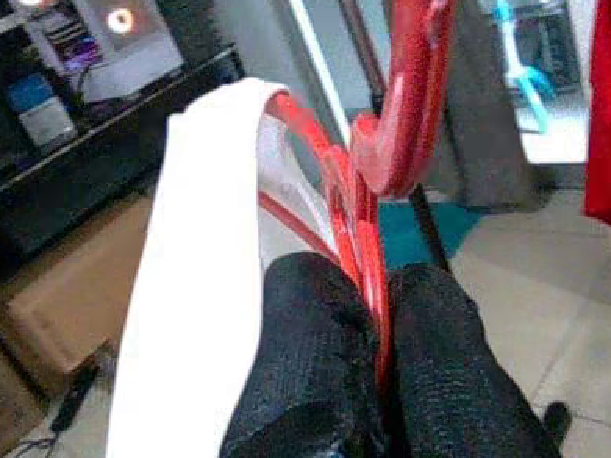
point (352, 372) depth: 6.7 cm
measured depth of point (313, 272): 8.3 cm
distance from camera to point (369, 177): 8.2 cm
shallower of point (588, 205) and point (378, 336): point (378, 336)
point-to-point distance point (402, 157)–point (369, 177): 1.3 cm
